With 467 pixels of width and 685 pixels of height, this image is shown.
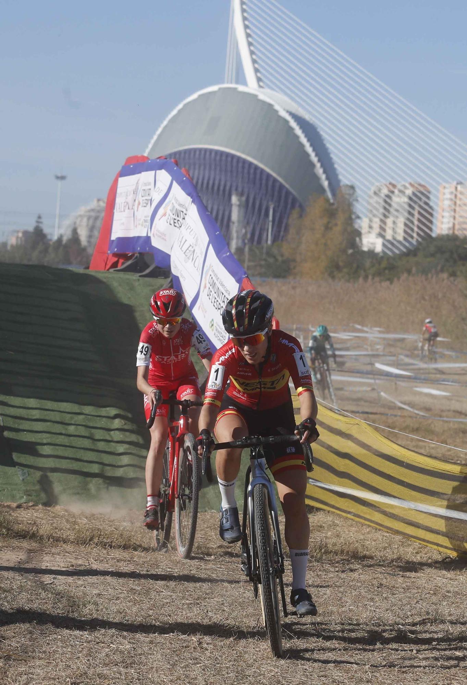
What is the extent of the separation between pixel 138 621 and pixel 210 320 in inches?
214

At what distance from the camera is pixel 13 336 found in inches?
419

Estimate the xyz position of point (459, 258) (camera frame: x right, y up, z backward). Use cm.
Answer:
(1736, 649, -5656)

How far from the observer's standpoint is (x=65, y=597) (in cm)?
472

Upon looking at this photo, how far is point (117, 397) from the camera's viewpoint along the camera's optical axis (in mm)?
9484

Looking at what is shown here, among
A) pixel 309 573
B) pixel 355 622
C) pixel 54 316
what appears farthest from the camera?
pixel 54 316

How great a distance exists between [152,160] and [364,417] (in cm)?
654

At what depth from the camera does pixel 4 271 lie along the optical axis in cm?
1355

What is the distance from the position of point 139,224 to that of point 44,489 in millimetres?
8110

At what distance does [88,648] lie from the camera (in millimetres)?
3969

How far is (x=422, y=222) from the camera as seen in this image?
7250 cm

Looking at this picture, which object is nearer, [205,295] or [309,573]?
[309,573]

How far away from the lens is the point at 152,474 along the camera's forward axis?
6254mm

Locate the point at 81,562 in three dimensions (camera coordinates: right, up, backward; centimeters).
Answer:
(-117, -169, -567)

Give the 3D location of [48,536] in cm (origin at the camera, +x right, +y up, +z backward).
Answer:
(-156, -164, -621)

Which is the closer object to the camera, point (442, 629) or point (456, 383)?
point (442, 629)

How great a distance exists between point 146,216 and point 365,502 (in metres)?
8.61

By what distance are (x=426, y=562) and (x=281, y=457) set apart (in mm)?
2717

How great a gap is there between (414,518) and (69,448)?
384 cm

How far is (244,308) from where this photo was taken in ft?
14.2

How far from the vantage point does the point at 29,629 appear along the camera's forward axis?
414cm

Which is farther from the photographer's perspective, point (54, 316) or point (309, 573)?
point (54, 316)

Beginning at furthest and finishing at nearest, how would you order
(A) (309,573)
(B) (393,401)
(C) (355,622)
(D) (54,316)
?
(B) (393,401) > (D) (54,316) > (A) (309,573) > (C) (355,622)
